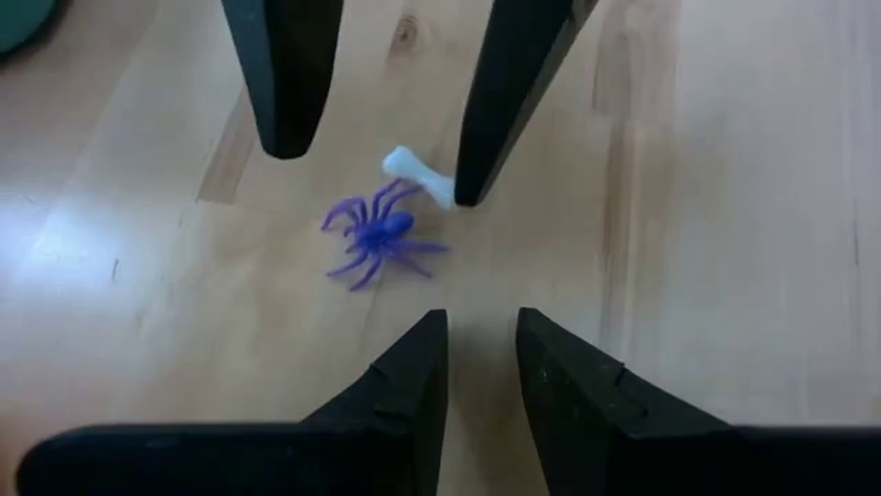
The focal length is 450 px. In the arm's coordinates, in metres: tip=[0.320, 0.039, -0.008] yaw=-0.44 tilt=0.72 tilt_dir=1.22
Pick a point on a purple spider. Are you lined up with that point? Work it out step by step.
Purple spider: pixel (379, 234)
Where the gripper would land if lowered vertically: (485, 331)
Gap right in the picture ~ -0.028 m
Gap up in the picture ~ 0.027 m
Picture right, in the arm's axes = (cos(yaw), sin(yaw)) = (cos(-0.44), sin(-0.44)) = (0.905, -0.426)
Picture up, in the arm's axes = (-sin(yaw), cos(yaw)) = (0.426, 0.905)
Move = gap right * picture right + gap up * picture up = -0.028 * (0.905, -0.426) + 0.027 * (0.426, 0.905) = (-0.014, 0.036) m
Goal = tip + move = (0.320, 0.039) + (-0.014, 0.036) = (0.306, 0.075) m
Length of the move = sqrt((-0.014)**2 + 0.036**2) = 0.039 m
Lined up (within 0.02 m)? 0.039 >= 0.02, so no
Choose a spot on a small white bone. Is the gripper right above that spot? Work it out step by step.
Small white bone: pixel (416, 177)
Where the gripper would land if lowered vertically: (485, 331)
Gap right in the picture ~ -0.018 m
Gap up in the picture ~ 0.043 m
Picture right, in the arm's axes = (cos(yaw), sin(yaw)) = (cos(-0.44), sin(-0.44)) = (0.905, -0.426)
Picture up, in the arm's axes = (-sin(yaw), cos(yaw)) = (0.426, 0.905)
Move = gap right * picture right + gap up * picture up = -0.018 * (0.905, -0.426) + 0.043 * (0.426, 0.905) = (0.002, 0.047) m
Goal = tip + move = (0.320, 0.039) + (0.002, 0.047) = (0.322, 0.086) m
Length of the move = sqrt(0.002**2 + 0.047**2) = 0.047 m
Lined up (within 0.02 m)? 0.047 >= 0.02, so no
